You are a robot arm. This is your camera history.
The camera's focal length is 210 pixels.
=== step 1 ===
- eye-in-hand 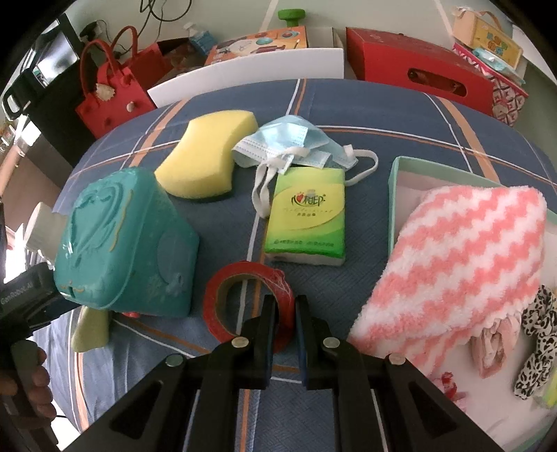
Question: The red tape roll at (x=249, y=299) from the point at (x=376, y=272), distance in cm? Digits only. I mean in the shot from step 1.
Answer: 8.4

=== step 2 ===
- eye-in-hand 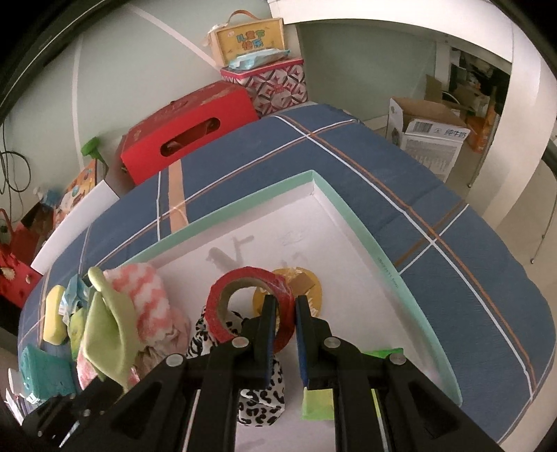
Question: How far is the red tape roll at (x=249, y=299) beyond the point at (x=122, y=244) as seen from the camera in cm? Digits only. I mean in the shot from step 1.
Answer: 5.7

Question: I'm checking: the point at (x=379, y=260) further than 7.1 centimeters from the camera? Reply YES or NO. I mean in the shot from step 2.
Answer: YES

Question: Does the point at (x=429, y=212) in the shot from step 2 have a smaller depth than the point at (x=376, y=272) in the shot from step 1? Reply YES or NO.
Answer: NO

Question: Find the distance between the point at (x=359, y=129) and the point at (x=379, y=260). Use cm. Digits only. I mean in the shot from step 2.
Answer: 23.0

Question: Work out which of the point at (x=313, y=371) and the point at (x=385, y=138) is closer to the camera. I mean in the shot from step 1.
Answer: point at (x=313, y=371)

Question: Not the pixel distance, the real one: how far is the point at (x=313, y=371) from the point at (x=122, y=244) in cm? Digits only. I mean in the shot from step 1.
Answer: 9.7

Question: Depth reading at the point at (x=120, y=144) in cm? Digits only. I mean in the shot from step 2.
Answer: 43.2

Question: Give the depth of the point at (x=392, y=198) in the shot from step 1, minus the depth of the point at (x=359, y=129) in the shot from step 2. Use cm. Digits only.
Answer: -15.5

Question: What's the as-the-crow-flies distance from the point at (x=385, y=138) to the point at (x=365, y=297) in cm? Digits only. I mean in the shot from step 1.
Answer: 15.3

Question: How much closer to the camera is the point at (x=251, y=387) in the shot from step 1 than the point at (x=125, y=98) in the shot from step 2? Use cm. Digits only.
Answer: 34.6

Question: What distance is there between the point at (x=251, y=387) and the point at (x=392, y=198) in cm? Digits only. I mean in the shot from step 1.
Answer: 12.5

